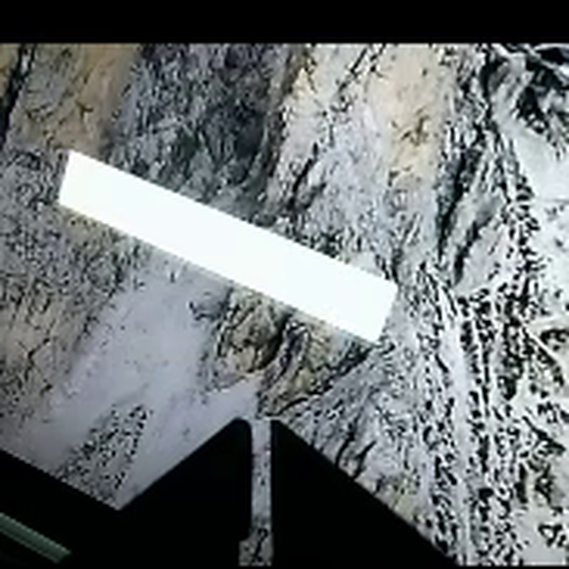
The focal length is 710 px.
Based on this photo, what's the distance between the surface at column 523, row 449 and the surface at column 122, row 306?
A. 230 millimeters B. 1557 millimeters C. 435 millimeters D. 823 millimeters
A. 230 millimeters
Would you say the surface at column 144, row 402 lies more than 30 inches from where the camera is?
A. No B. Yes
A. No
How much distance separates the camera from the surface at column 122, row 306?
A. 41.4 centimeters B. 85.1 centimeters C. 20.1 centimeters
A. 41.4 centimeters
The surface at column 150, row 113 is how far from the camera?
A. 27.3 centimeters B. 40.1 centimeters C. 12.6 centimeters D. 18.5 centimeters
B. 40.1 centimeters
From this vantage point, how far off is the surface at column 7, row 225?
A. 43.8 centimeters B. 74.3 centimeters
A. 43.8 centimeters
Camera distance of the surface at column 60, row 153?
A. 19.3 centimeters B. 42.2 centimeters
B. 42.2 centimeters
